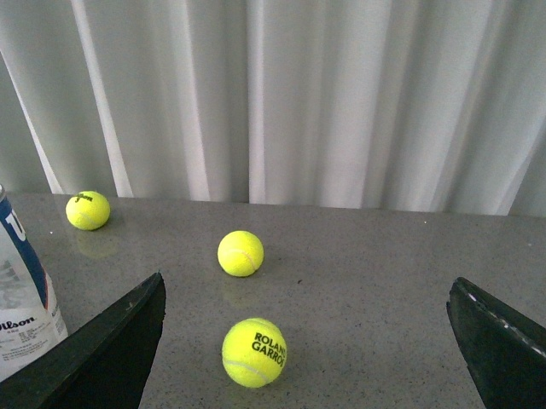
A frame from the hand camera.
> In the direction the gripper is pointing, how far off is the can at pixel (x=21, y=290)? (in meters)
0.137 m
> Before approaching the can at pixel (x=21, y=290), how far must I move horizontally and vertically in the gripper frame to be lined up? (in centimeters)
Left: 22.3 cm, down: 13.4 cm
